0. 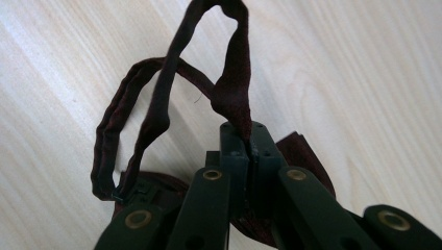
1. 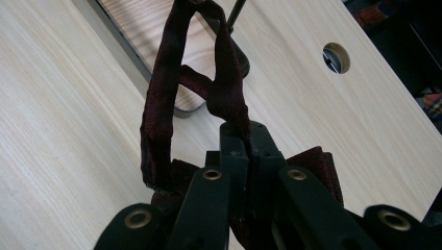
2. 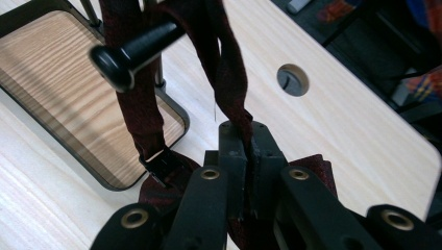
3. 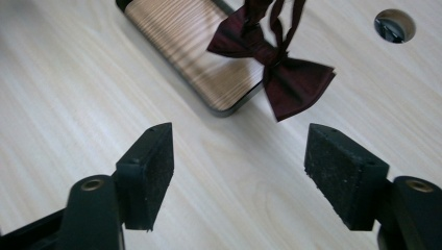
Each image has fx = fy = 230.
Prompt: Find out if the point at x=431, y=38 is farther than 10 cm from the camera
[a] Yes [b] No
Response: [a]

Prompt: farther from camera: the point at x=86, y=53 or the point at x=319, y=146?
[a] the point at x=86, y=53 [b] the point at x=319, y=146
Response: [a]

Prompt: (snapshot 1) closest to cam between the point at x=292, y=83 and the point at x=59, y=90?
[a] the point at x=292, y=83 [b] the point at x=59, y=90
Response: [b]

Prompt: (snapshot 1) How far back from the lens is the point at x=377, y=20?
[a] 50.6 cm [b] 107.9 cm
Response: [b]

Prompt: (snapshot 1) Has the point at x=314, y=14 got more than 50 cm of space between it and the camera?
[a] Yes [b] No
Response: [b]

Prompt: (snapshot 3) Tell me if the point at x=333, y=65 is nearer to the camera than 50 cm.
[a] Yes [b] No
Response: [a]

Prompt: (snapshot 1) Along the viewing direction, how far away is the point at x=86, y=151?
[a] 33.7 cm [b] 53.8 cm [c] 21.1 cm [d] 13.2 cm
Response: [c]

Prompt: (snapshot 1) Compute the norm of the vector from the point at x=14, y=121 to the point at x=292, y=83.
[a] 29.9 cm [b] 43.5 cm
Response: [a]

